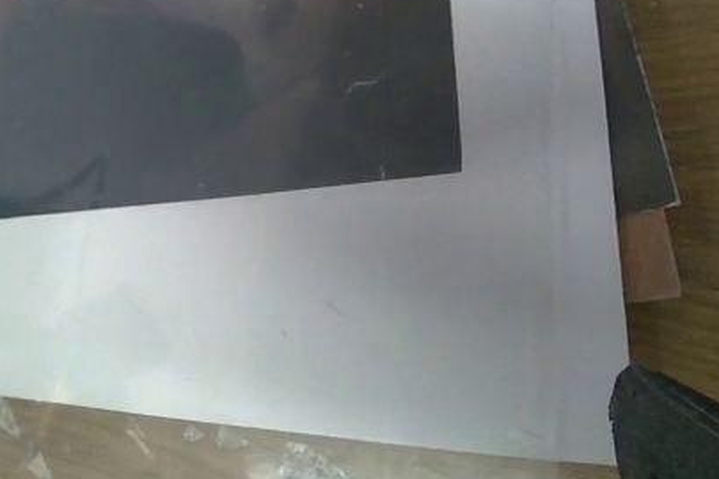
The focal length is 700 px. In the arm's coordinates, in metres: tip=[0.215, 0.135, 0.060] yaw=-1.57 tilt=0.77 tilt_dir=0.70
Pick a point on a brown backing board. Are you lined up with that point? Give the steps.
Brown backing board: at (648, 251)
Going straight down, the gripper lands at: (418, 363)
Offset right in the picture ≈ 0.042 m
Offset up in the picture ≈ 0.022 m
Picture right, in the arm's axes = (cos(yaw), sin(yaw)) = (cos(-1.57), sin(-1.57)) = (0.001, -1.000)
Picture up, in the arm's axes = (-sin(yaw), cos(yaw)) = (1.000, 0.001)
Move = offset right × picture right + offset up × picture up = 0.042 × (0.001, -1.000) + 0.022 × (1.000, 0.001) = (0.022, -0.042) m
Goal = tip + move = (0.215, 0.135) + (0.022, -0.042) = (0.237, 0.093) m
Distance to move = √(0.022² + (-0.042)²) = 0.047 m
Lined up (within 0.02 m)? 0.047 ≥ 0.02, so no
